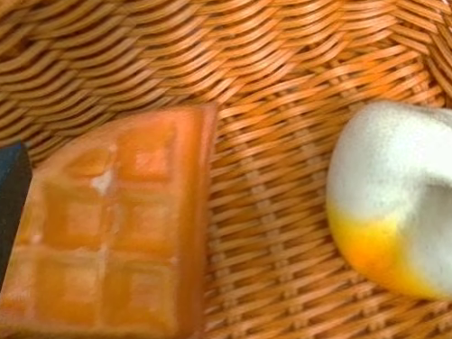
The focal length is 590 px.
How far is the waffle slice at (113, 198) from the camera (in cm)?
19.6
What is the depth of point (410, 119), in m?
0.187
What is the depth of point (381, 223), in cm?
19.2
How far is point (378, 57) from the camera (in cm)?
22.7
